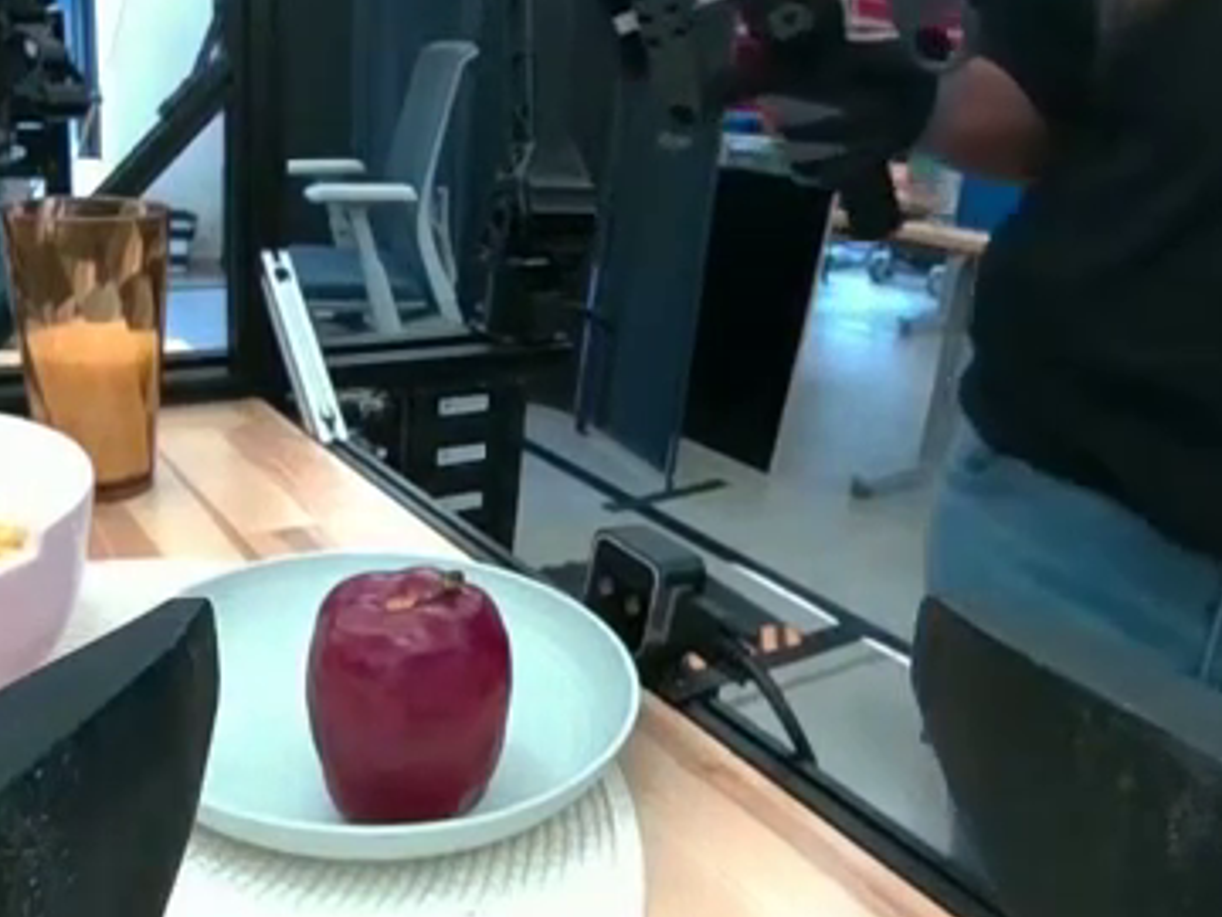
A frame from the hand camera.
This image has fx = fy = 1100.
- To grasp the apple, what opening width is needed? I need it in meters.
- 0.062 m
- Can you tell how far the apple is from the camera? I need it in meters.
- 0.325 m
